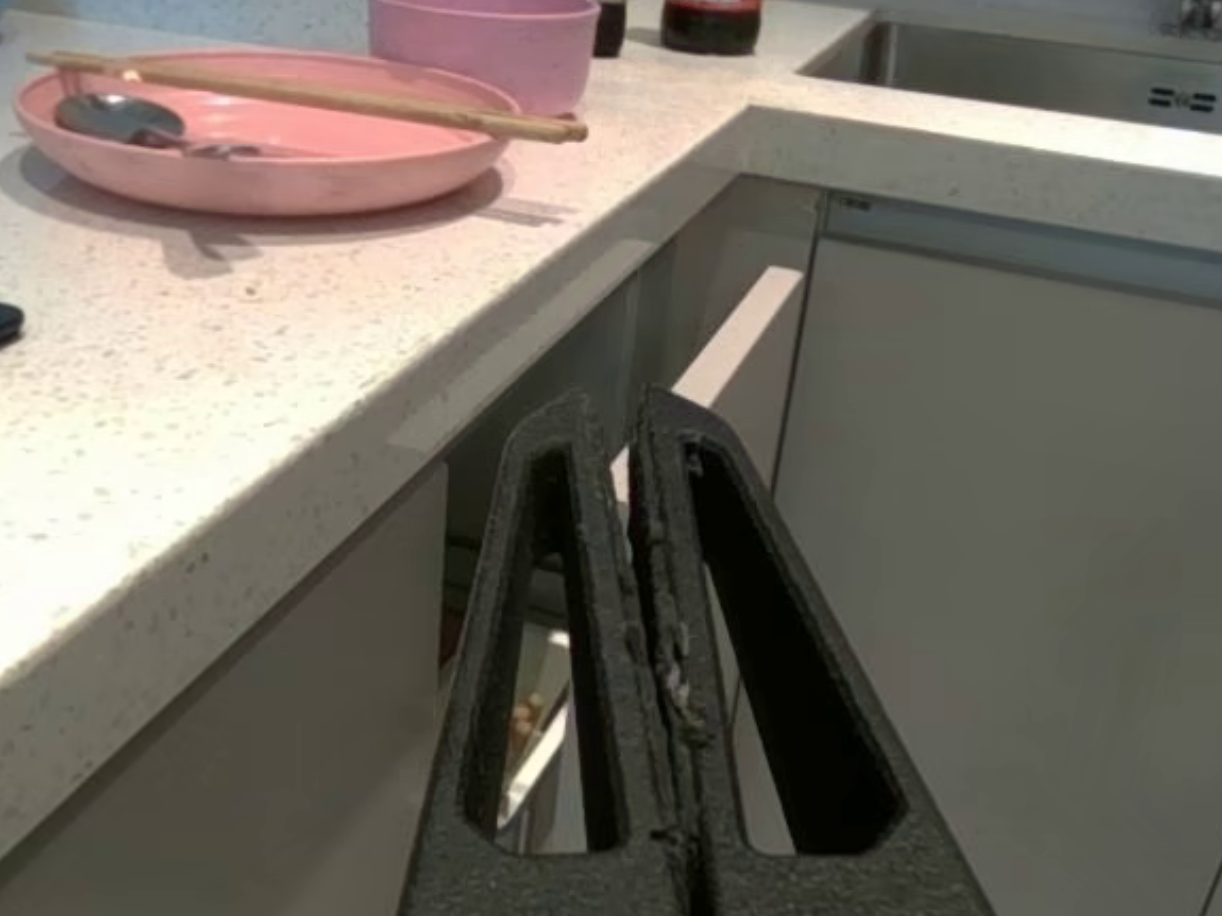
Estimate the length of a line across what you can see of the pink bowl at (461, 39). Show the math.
Actual size ≈ 10.3 cm
Edges: (370, 27), (591, 57)
Size in the image = √((591 − 370)² + (57 − 27)²) = 223 px
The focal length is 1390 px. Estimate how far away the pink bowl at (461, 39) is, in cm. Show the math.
Depth = focal length × actual size ÷ size in the image = 1390 × 10.3 ÷ 223 = 64.2 cm
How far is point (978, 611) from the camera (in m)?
0.848
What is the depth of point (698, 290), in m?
0.817
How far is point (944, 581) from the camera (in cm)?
84.7
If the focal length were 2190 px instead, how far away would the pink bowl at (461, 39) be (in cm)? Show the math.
Depth = focal length × actual size ÷ size in the image = 2190 × 10.3 ÷ 223 = 101.2 cm
